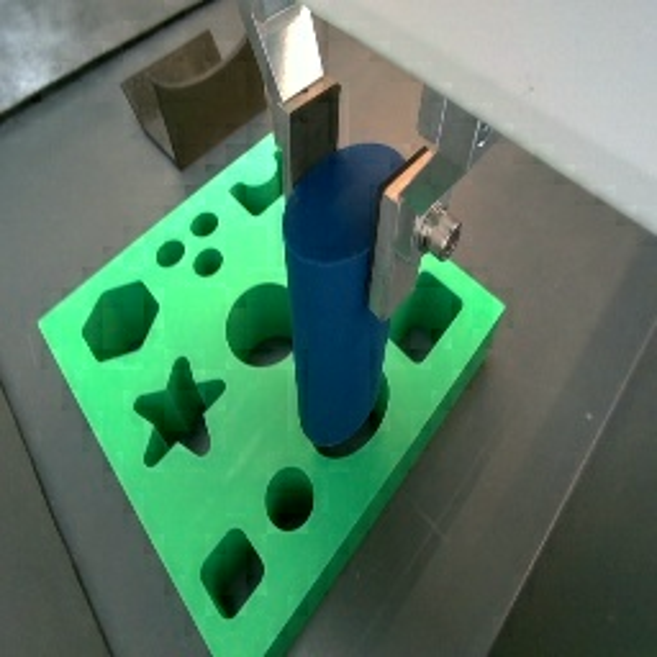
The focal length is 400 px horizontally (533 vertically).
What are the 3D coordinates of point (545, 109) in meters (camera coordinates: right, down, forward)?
(0.035, -0.026, 0.061)

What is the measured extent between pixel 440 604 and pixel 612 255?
27.4 cm

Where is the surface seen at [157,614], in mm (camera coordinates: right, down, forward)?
(-98, 128, 240)

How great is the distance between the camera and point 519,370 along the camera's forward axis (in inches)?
11.87

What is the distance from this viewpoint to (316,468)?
0.225 meters

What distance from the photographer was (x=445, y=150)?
100mm

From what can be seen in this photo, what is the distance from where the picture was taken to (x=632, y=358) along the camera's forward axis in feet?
0.989

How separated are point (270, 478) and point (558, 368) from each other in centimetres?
22.4

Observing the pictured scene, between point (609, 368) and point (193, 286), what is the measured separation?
31.1 cm

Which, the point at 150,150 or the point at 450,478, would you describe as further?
the point at 150,150

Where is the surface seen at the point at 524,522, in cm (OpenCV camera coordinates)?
(13.0, 9.1, 25.4)

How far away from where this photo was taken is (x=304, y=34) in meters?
0.122

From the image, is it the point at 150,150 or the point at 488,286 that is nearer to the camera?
the point at 488,286

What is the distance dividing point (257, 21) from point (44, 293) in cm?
33.8

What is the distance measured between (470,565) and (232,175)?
0.281 metres

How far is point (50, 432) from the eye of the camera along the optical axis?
0.976 ft

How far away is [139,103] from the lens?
1.474ft

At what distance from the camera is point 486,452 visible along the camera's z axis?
0.275 meters

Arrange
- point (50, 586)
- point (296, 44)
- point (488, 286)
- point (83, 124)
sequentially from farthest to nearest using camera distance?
point (83, 124)
point (488, 286)
point (50, 586)
point (296, 44)

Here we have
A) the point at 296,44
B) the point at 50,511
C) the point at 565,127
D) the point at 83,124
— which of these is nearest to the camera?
the point at 565,127

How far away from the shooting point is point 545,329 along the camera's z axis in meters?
0.316

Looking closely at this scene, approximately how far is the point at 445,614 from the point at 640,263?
0.930 ft
